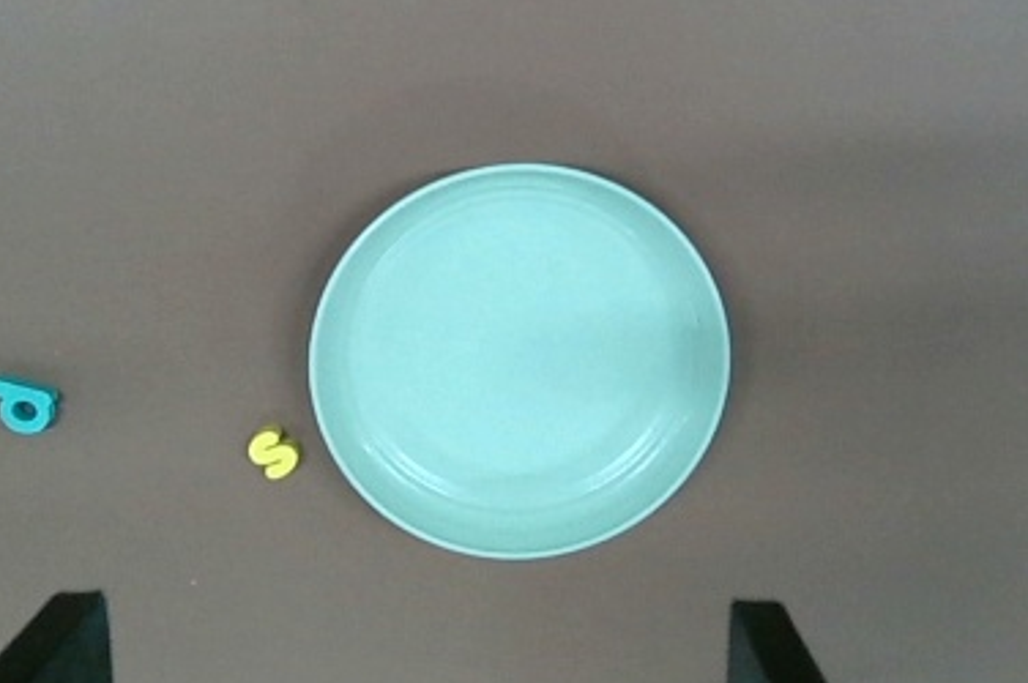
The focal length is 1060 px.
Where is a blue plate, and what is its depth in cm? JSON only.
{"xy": [520, 342], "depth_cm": 51.1}
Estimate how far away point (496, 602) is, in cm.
54.8
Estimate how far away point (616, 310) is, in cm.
50.8
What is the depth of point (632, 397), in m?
0.52
